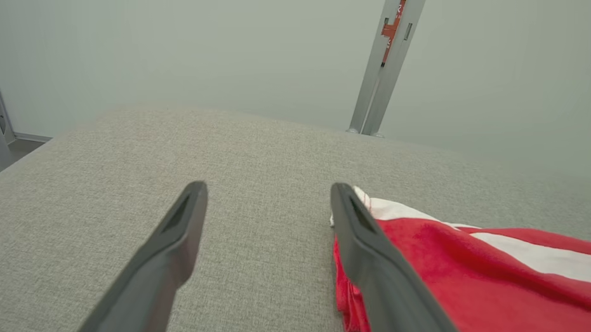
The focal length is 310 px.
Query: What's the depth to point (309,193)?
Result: 31.6 cm
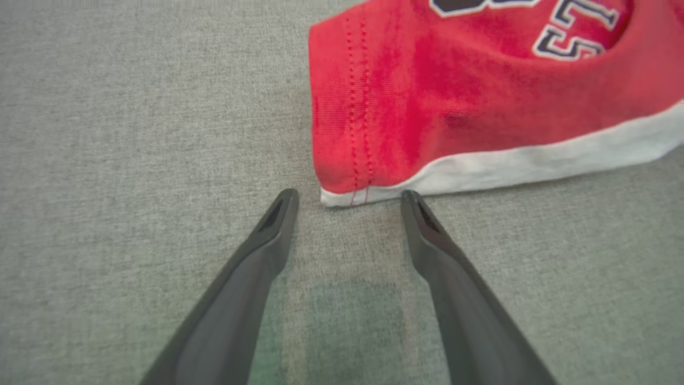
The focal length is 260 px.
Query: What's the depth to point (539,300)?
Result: 9.9 cm
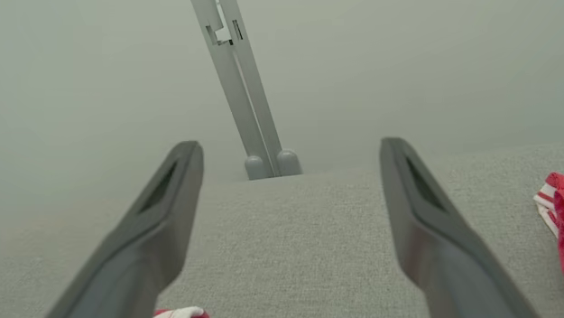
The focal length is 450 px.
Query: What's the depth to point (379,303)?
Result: 31.0 cm
